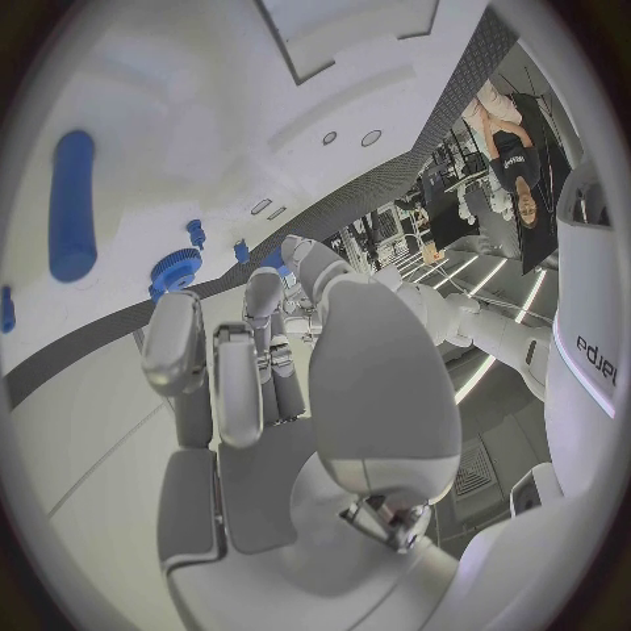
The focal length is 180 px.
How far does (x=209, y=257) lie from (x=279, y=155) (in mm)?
164

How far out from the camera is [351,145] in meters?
0.13

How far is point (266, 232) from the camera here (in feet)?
0.84

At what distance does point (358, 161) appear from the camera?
0.545 ft

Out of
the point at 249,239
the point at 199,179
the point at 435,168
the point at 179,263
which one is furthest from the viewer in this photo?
the point at 435,168

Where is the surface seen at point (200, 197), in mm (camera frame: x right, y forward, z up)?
(-84, 109, 73)

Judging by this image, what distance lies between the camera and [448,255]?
10.464 feet

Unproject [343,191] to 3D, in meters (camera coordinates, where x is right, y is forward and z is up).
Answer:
(0.058, 0.271, 0.171)

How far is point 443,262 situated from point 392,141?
434.3 centimetres

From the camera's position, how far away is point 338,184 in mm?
216

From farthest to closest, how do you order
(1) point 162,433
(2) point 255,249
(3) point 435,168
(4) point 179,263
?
(3) point 435,168, (1) point 162,433, (2) point 255,249, (4) point 179,263

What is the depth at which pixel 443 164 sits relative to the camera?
140.4 cm

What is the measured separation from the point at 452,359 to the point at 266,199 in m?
3.87

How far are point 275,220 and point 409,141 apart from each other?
199 mm

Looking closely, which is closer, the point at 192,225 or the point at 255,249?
the point at 192,225

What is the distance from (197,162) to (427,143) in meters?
0.31

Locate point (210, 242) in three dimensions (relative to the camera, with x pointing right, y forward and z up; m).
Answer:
(-0.117, 0.185, 0.070)

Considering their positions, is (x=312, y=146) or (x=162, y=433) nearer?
(x=312, y=146)

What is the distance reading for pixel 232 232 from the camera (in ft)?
0.63

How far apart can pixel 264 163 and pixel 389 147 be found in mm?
151

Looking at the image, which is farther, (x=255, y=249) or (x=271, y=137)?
(x=255, y=249)

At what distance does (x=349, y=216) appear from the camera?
46.8 centimetres

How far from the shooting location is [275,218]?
0.22 m
